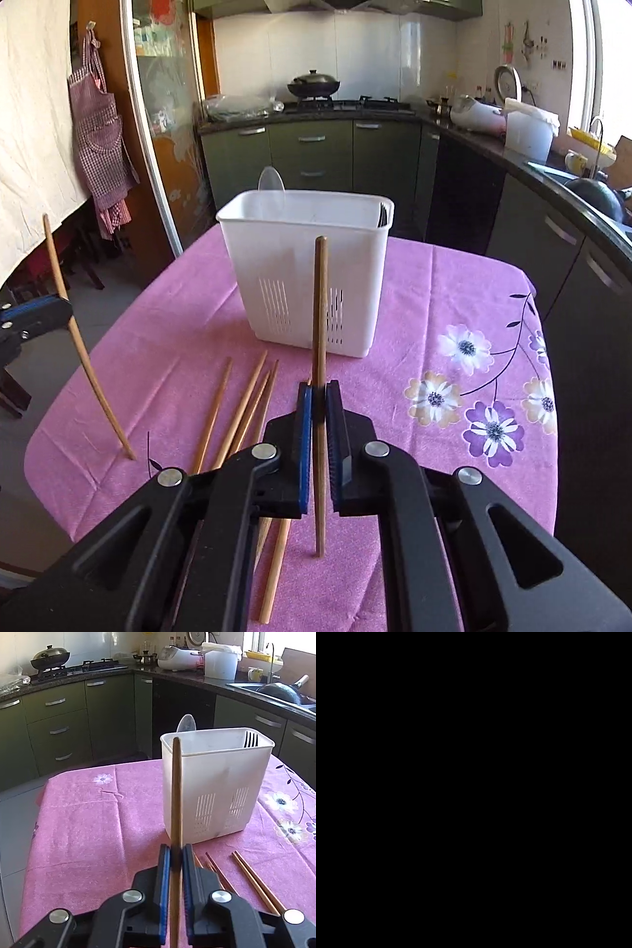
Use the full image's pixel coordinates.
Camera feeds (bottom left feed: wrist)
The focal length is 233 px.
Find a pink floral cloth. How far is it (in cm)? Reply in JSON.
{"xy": [86, 819], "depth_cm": 38.1}
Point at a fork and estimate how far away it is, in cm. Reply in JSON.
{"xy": [251, 737], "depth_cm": 31.8}
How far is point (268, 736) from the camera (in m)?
0.892
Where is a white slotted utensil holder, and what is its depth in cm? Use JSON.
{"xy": [217, 781], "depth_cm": 28.0}
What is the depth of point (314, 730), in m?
0.703
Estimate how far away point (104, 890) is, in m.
0.274
